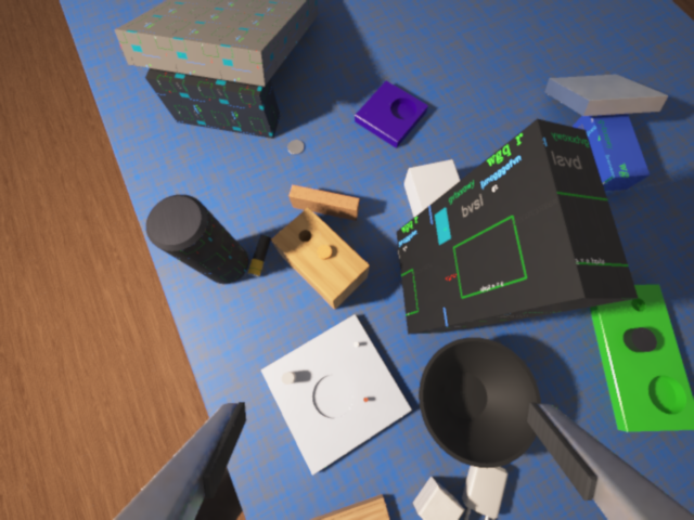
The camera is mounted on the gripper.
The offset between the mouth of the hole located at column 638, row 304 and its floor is 0.3 inches.
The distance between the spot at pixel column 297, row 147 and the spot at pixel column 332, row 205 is 4.6 inches.
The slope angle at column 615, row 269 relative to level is 20 deg.
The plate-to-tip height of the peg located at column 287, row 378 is 0.7 inches.
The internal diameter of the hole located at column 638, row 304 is 0.6 inches.
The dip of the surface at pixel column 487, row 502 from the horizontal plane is 0 deg.
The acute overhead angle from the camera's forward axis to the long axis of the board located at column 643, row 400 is 0 deg.
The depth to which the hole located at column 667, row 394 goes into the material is 0.5 inches.
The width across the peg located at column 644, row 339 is 1.0 inches.
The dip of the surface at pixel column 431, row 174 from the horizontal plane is 0 deg.
